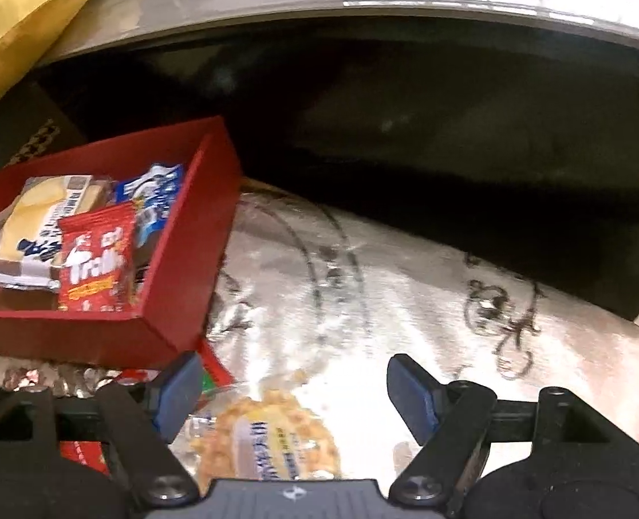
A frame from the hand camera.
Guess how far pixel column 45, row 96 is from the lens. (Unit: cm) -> 39.8 cm
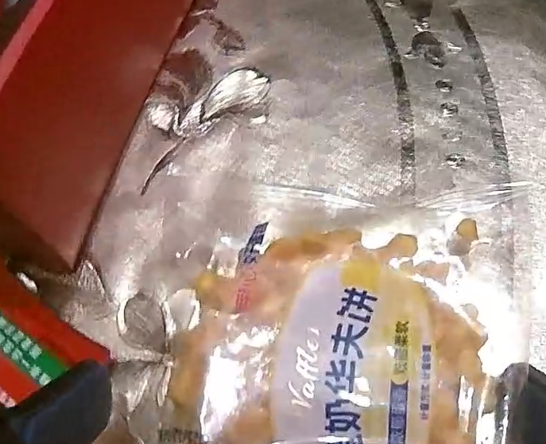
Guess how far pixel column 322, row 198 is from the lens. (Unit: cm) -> 17.6 cm
